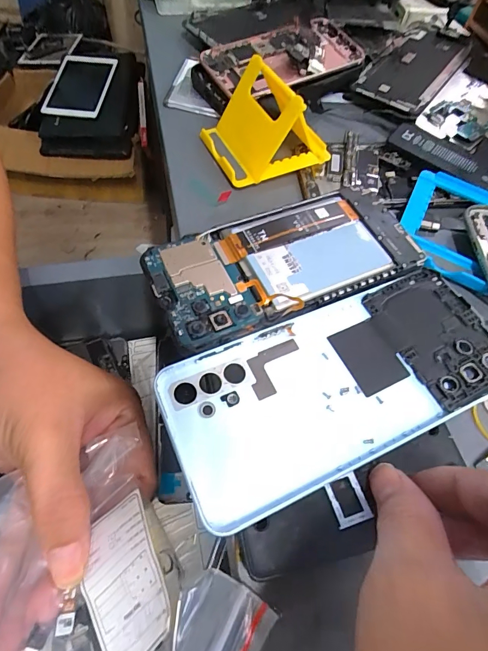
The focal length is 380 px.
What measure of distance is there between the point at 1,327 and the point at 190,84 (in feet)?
0.831

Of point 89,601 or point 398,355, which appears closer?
point 89,601

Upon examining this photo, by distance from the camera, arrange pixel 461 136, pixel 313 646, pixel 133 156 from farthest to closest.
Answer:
pixel 133 156
pixel 461 136
pixel 313 646

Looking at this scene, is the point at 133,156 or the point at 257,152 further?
the point at 133,156

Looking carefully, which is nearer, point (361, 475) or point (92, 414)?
point (361, 475)

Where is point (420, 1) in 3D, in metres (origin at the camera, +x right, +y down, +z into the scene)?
(0.191, -0.352, 0.405)

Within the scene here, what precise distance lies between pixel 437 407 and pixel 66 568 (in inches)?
7.33

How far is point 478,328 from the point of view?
0.683ft

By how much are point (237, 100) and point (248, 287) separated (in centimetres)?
16.7

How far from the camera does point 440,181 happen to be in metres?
0.282

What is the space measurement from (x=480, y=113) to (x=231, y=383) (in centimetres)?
31.0

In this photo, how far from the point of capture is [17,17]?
1.503m

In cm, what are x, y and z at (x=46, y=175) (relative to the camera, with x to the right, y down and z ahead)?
(-57.3, -43.3, 106.0)

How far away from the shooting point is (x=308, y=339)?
20.4cm

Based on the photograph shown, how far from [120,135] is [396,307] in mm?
1039

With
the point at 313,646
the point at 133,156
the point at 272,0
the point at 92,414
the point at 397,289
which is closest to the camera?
the point at 313,646

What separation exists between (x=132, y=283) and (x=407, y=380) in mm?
211

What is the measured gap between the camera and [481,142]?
0.996ft

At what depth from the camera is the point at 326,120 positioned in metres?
0.336

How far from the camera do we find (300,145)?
0.978 ft

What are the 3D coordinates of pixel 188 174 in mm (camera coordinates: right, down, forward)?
(-42, -114, 280)

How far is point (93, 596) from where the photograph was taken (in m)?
0.168

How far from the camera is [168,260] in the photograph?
0.698ft
